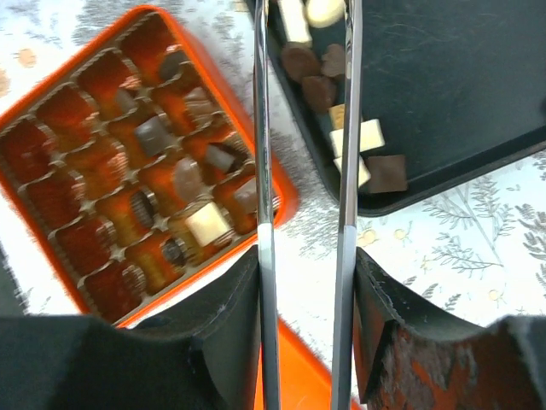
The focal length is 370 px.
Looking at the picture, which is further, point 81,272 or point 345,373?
point 81,272

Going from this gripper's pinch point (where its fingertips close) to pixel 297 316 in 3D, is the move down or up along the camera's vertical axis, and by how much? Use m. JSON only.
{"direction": "down", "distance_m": 0.075}

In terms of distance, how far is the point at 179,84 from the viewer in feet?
0.99

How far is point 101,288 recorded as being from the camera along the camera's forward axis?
306 mm

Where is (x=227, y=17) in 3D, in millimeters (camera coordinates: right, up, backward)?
(-37, 156, -312)

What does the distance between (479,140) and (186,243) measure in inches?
9.51

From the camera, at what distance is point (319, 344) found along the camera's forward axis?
30.9cm

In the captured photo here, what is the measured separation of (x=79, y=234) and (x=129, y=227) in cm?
4.3

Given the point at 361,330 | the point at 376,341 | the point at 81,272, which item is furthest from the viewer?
the point at 81,272

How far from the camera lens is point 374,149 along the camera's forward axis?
0.942 ft

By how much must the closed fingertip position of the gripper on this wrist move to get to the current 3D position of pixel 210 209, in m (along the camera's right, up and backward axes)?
(-0.064, 0.016, -0.154)

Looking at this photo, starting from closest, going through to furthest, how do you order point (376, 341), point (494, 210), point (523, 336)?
point (523, 336) → point (376, 341) → point (494, 210)

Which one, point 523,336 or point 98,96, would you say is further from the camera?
point 98,96

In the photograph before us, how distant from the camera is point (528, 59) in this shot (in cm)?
26.0

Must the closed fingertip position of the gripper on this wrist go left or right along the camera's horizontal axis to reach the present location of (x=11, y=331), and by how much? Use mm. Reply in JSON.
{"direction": "left", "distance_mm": 38}

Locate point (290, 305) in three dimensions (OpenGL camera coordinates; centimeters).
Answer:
(1.5, -8.5, -31.3)

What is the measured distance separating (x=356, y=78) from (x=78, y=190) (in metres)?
0.28

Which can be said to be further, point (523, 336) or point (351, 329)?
point (351, 329)

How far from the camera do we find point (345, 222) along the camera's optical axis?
0.12 meters

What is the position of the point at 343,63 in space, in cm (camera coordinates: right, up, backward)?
(5.4, 10.8, -27.8)

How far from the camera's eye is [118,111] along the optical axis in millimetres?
315

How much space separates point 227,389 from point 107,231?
25.2 centimetres

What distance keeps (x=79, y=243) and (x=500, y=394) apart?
1.089 feet

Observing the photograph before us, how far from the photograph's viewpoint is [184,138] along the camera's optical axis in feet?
1.01

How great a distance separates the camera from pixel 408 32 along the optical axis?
27.9 centimetres

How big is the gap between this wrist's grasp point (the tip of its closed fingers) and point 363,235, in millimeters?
159

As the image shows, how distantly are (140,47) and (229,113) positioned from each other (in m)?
0.10
